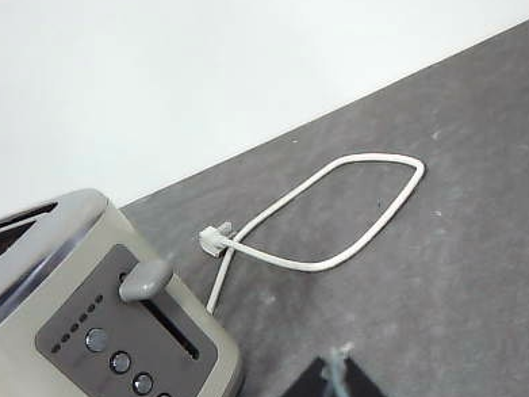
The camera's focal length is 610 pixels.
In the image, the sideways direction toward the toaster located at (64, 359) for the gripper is left.
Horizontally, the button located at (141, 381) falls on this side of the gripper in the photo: left
